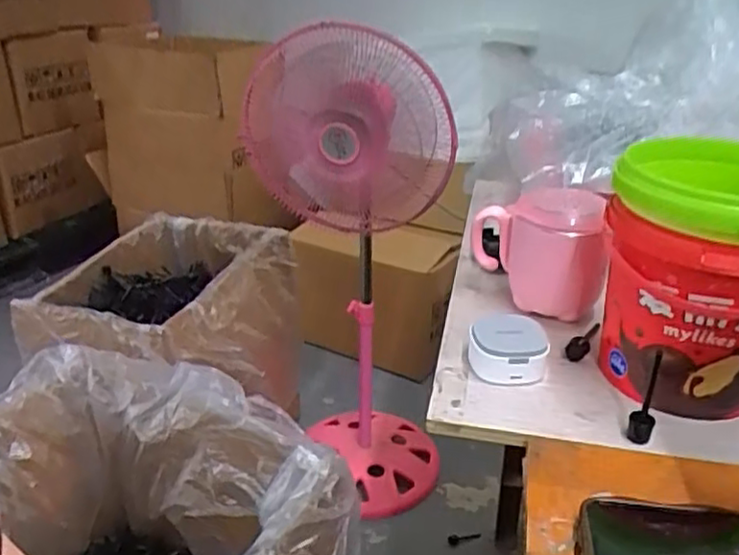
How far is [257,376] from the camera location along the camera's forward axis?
116.9cm

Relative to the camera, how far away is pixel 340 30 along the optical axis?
3.310 feet

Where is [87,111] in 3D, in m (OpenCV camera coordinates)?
(-1.026, -0.603, 2.468)

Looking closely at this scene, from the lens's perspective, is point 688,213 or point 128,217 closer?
point 688,213

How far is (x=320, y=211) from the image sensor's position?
1182mm

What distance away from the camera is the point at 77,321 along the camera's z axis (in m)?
1.09

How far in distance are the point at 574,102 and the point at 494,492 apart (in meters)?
0.88

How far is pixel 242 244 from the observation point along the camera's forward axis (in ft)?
4.60

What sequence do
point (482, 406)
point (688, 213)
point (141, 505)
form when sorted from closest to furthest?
point (688, 213)
point (482, 406)
point (141, 505)

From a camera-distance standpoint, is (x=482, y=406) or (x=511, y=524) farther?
(x=511, y=524)

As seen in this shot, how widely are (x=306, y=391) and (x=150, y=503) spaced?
29.25 inches

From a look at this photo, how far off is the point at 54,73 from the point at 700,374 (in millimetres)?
2376

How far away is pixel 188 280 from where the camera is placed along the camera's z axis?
144.4cm

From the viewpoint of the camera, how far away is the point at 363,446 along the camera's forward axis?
139.9 cm

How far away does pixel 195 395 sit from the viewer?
815 millimetres

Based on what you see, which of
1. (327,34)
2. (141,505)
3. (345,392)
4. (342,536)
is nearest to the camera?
(342,536)

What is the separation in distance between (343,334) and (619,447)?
128.4 cm

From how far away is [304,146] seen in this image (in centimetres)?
111.0

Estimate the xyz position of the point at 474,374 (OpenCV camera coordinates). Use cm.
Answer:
(7.4, 6.9, 47.9)

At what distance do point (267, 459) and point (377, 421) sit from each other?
29.82 inches

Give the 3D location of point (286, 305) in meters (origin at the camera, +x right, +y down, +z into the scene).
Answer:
(-0.163, 0.056, 1.330)

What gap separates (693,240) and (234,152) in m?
1.48

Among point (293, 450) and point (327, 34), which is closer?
point (293, 450)
